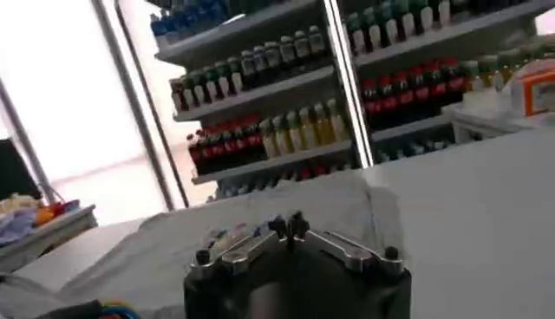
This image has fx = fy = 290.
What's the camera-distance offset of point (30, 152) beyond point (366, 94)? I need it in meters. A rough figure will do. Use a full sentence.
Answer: The camera's distance to point (30, 152) is greater than its distance to point (366, 94) by 1.3 m.
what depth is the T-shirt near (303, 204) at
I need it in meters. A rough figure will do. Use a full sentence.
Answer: Along the camera's viewing axis, the T-shirt near (303, 204) is 0.6 m out.
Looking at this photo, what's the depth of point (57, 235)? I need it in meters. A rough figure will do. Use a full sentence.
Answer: From the viewpoint of this photo, point (57, 235) is 1.2 m away.
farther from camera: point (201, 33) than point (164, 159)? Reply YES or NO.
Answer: NO
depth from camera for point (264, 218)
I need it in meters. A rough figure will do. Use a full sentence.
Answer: Point (264, 218) is at a depth of 0.5 m.
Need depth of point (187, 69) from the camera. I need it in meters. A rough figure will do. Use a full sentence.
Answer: The camera sees point (187, 69) at a depth of 1.8 m.
